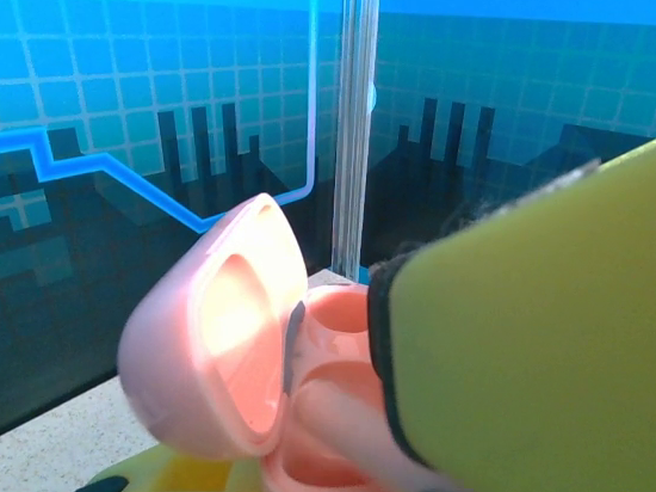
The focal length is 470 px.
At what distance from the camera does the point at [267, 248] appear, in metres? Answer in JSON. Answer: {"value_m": 0.087}
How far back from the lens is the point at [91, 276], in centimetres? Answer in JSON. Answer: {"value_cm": 51.1}
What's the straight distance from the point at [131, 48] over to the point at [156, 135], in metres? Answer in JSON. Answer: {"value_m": 0.090}
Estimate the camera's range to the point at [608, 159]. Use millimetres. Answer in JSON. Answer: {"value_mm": 537}
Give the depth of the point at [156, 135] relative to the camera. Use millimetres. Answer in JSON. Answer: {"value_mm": 522}
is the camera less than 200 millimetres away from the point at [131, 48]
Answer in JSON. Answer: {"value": false}
